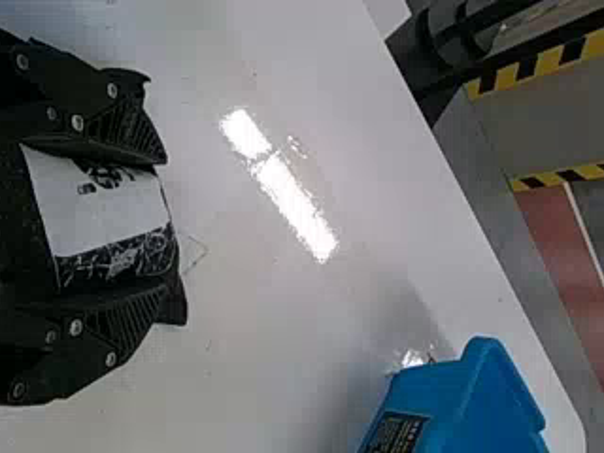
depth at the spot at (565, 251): 112.8 inches.
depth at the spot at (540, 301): 97.9 inches.
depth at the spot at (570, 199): 121.0 inches.
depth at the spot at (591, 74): 72.3 inches.
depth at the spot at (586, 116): 77.1 inches.
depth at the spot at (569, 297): 110.8 inches.
